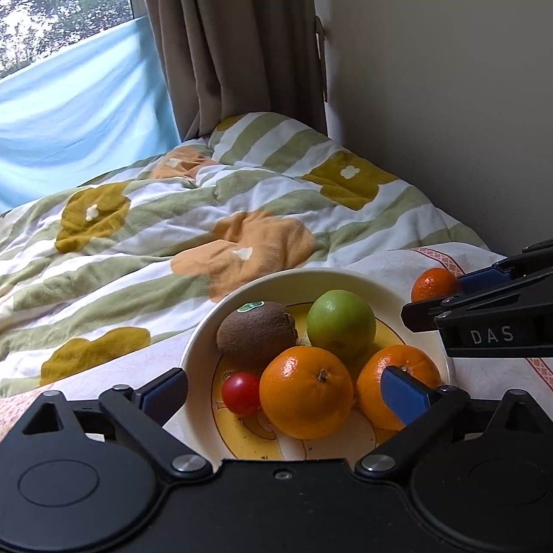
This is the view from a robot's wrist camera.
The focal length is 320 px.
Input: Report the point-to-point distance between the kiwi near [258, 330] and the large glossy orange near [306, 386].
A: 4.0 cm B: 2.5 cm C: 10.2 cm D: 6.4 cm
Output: D
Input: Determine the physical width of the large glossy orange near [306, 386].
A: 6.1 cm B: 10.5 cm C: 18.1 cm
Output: A
